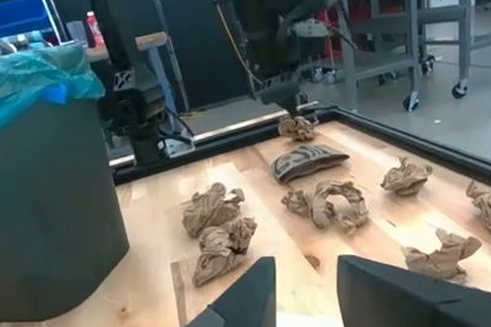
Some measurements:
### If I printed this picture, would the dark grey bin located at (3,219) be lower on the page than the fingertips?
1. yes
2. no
2

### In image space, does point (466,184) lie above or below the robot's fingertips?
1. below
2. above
2

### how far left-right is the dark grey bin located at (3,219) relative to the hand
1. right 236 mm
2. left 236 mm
2

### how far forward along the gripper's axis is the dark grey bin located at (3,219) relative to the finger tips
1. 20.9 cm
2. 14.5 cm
1

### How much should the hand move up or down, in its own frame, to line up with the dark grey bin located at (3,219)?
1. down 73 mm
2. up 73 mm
1

